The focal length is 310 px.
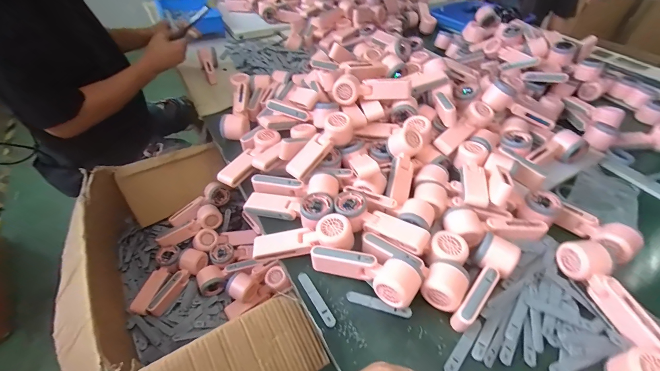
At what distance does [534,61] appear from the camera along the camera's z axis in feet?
2.79

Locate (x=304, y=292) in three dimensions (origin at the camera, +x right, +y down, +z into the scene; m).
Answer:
(-0.040, 0.165, 0.476)

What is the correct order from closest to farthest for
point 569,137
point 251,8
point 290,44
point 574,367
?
point 574,367 < point 569,137 < point 290,44 < point 251,8

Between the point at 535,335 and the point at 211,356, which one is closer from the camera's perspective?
the point at 535,335

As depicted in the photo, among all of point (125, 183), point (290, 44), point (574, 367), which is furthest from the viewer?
point (290, 44)

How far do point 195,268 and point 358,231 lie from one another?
1.476ft

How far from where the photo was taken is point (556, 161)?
668 millimetres

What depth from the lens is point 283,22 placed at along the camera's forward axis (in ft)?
3.64

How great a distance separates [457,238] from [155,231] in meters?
0.75

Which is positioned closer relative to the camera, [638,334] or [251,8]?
[638,334]

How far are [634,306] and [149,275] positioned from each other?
3.048ft

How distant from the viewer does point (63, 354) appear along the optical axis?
51.4 centimetres

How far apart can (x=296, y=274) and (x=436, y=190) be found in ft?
0.98

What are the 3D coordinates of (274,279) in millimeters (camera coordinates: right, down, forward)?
(-137, 231, 754)

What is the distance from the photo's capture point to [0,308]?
1030 mm

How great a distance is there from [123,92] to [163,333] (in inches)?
21.80

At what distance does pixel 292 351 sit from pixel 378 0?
122.3 centimetres

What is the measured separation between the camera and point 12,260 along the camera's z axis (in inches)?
45.47

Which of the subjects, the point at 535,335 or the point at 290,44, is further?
the point at 290,44

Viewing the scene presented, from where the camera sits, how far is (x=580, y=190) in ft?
2.01

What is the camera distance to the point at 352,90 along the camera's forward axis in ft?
2.17

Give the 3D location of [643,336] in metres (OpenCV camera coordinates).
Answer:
(0.417, 0.201, 0.409)

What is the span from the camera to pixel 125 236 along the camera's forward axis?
0.81 meters
